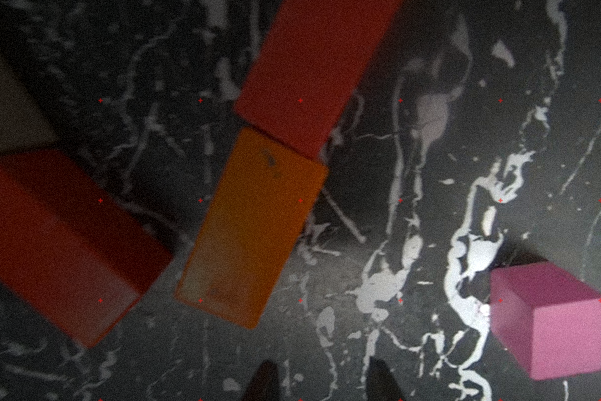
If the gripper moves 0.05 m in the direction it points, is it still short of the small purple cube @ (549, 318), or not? no
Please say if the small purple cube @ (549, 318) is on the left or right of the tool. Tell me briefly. Pretty sure it's right.
